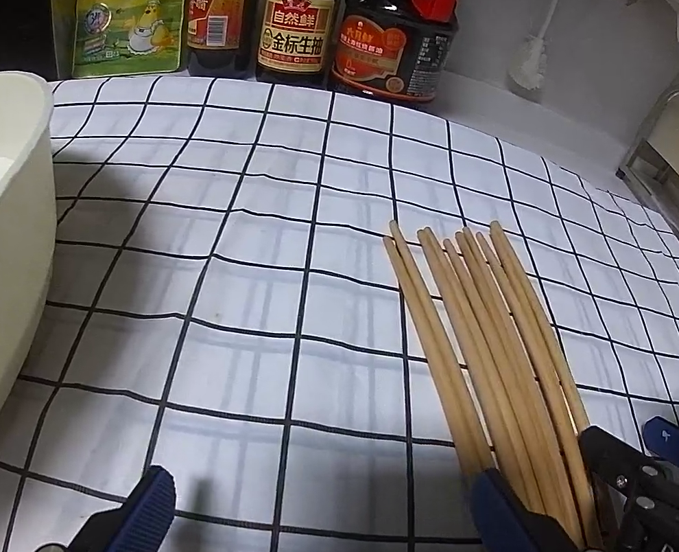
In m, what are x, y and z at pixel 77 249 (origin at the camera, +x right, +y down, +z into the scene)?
(-0.133, -0.019, 0.185)

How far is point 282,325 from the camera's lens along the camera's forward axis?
17.7cm

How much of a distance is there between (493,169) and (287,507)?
0.287m

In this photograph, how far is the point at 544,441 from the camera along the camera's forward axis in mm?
159

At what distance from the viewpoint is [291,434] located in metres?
0.142

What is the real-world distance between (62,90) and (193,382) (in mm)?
302

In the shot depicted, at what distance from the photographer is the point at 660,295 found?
0.270 metres

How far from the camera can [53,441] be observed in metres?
0.118

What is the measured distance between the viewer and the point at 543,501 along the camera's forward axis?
0.455ft

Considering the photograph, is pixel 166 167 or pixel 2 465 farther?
pixel 166 167

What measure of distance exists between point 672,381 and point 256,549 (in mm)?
273

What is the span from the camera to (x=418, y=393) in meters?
0.166

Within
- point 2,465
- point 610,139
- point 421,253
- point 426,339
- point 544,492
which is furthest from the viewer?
point 610,139

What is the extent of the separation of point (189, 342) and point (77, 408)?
0.053 metres

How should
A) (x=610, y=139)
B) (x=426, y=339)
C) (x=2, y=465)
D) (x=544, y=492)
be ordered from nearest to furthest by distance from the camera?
(x=2, y=465) → (x=544, y=492) → (x=426, y=339) → (x=610, y=139)

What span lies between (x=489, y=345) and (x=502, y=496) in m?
0.109

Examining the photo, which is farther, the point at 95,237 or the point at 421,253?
the point at 421,253

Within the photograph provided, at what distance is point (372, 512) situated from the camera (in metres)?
0.127

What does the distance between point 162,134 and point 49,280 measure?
6.29 inches

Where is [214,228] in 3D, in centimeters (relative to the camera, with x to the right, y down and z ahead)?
(-6.4, -2.6, 21.2)

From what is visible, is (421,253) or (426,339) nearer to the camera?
(426,339)

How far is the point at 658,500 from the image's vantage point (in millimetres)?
90

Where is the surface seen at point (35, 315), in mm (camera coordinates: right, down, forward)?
(-118, 9, 132)
